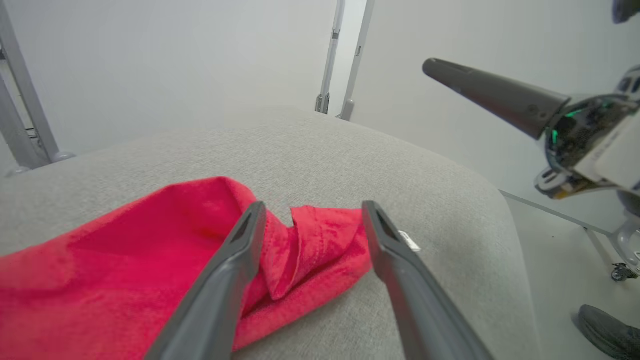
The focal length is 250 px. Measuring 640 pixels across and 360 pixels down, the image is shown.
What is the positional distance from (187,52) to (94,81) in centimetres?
20.9

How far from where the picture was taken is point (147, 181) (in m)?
0.248

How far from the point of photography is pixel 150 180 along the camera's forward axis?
0.250m

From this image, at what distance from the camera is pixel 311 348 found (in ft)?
0.472

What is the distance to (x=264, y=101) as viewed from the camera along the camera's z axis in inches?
34.14

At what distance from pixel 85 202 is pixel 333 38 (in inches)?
41.66

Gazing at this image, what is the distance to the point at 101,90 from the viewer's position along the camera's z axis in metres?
0.472

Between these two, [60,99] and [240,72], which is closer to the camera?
[60,99]

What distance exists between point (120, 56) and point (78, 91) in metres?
0.105

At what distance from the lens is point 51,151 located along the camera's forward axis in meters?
0.448

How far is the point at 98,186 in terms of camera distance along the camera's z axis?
0.229m

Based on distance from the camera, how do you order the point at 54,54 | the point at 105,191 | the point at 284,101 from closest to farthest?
1. the point at 105,191
2. the point at 54,54
3. the point at 284,101

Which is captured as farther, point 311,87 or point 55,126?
point 311,87

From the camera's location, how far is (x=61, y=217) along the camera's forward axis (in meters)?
0.186

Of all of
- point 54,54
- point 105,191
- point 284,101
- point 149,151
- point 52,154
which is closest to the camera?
point 105,191

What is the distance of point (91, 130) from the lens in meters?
0.489

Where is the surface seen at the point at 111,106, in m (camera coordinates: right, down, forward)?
(-0.442, -0.180, 0.500)

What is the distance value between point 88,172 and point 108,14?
38.5 cm

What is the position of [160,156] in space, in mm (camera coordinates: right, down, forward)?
(-199, -44, 300)

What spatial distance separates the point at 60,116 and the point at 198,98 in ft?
0.973

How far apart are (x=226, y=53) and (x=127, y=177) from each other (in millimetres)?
554

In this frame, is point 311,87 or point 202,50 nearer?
point 202,50

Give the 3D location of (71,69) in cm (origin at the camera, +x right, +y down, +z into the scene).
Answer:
(-45.4, -22.2, 42.0)
